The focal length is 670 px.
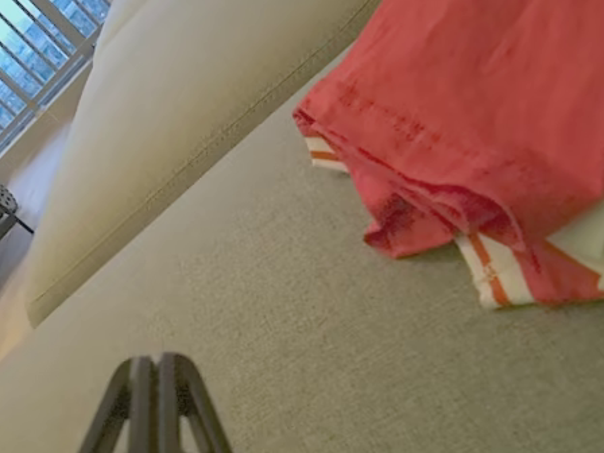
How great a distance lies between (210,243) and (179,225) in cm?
6.7

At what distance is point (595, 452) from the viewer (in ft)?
0.587

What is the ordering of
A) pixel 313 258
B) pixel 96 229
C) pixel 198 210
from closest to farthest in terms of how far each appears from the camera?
pixel 313 258, pixel 198 210, pixel 96 229

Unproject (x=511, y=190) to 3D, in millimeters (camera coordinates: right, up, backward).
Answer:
(54, 9, -196)

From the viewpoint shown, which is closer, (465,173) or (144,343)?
(465,173)

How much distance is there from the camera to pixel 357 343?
0.808 feet

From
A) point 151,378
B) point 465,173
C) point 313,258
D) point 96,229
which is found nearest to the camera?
point 151,378

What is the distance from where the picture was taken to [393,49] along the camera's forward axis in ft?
0.866

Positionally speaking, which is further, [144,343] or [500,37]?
[144,343]

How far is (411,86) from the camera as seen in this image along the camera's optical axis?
0.250 m

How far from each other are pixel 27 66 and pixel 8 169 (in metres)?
0.632

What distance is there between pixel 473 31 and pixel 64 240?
1.983 feet

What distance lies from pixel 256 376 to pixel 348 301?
0.047 metres

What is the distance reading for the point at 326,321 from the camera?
263mm

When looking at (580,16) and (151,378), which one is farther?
(580,16)

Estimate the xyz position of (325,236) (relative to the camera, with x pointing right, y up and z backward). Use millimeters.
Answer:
(9, -5, -303)

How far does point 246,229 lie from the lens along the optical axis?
1.175 feet

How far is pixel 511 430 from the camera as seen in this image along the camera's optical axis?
0.194 meters

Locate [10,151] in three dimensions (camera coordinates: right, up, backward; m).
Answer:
(-1.766, 0.480, -3.900)

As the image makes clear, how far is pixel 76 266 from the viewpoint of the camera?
0.711 metres

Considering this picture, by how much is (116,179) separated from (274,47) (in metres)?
0.216

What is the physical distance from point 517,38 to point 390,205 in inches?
2.48

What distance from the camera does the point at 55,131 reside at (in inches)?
148.84
